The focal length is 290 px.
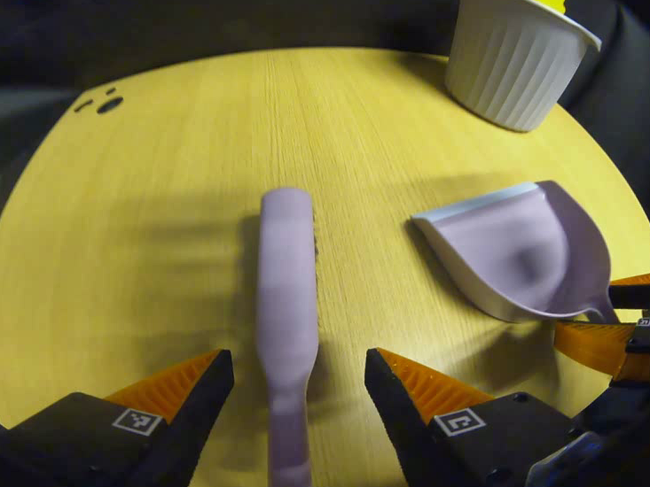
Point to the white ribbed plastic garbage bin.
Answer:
(517, 52)

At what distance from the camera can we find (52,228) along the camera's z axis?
0.675 ft

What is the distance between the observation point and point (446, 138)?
0.303 meters

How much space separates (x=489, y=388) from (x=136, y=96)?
0.622m

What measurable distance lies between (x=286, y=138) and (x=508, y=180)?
0.264 meters

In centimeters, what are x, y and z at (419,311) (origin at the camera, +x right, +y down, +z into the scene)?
(7.3, 5.8, 20.2)

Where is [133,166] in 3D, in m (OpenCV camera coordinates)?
(-0.211, -0.097, 0.252)

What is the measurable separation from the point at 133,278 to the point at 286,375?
6.33 inches

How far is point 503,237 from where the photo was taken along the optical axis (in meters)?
0.230

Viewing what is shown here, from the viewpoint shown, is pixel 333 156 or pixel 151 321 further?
pixel 333 156

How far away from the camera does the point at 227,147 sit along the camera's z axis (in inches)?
10.61

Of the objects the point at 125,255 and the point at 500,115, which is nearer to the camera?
the point at 125,255

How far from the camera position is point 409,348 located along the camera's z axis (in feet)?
0.616

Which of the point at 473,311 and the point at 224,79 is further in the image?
the point at 224,79

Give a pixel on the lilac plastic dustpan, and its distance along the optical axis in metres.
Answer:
(517, 255), 0.222 metres

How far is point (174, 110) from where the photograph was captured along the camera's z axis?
304 mm

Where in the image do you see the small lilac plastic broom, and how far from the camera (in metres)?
(287, 295), 0.143 metres

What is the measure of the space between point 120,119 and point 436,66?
22.41 inches

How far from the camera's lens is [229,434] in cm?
14.6

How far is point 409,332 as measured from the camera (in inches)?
7.62
